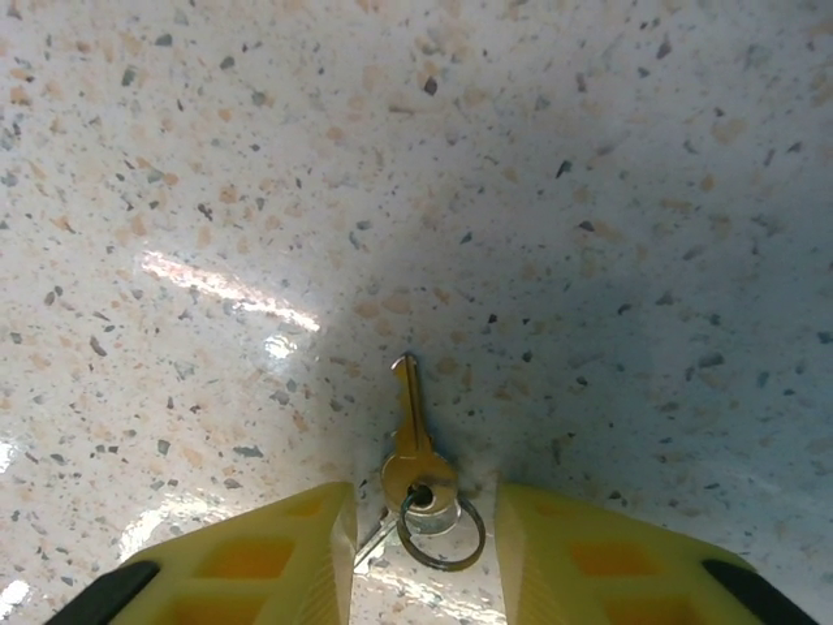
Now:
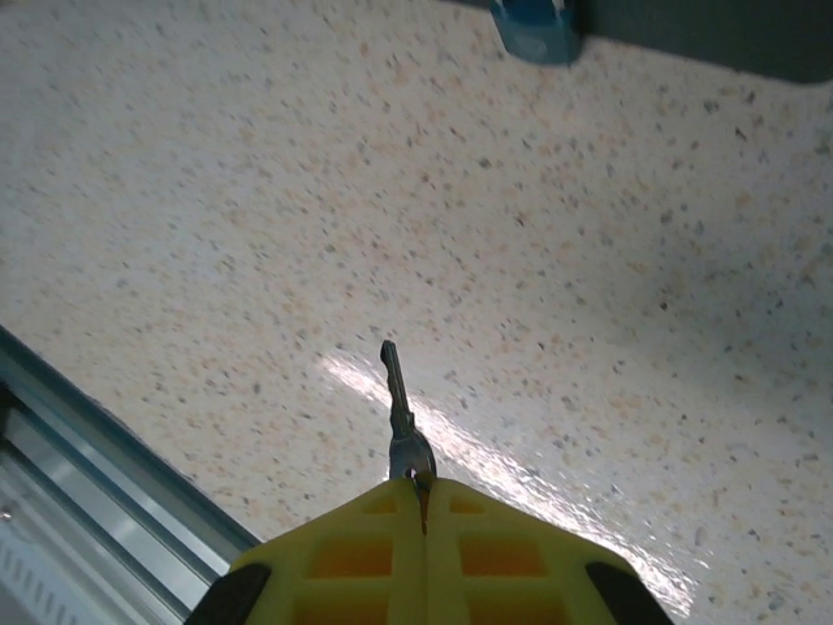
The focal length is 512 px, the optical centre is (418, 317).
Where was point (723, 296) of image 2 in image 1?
[548, 45]
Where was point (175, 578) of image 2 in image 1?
out of view
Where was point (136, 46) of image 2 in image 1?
out of view
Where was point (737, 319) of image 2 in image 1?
[579, 98]
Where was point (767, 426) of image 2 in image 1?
[639, 315]
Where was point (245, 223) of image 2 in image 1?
out of view
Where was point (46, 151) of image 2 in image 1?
out of view
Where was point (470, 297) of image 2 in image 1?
[36, 121]
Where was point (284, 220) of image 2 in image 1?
out of view
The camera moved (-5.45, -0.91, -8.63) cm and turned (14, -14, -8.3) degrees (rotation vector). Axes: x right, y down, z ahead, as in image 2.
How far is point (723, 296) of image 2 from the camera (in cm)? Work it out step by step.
In image 1: (548, 45)
Lens distortion: small
Corrected for the turn = (548, 45) rotated by (-14, 14, 8.3) degrees = (704, 201)
Parallax in y = 201 − 296 = -95 px
Pixels from centre = 201 − 317 = -116 px
Depth = (focal length × move down − pixels from centre × move ahead) ÷ parallax = (512 × (-0.91) − (-116) × (-8.63)) ÷ (-95) = (-465.92 − 1001.08) ÷ (-95) = -1467 ÷ (-95) = 15.4 cm
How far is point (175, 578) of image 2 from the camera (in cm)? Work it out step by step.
In image 1: out of view, so can't triangulate
Depth ≈ 25.4 cm
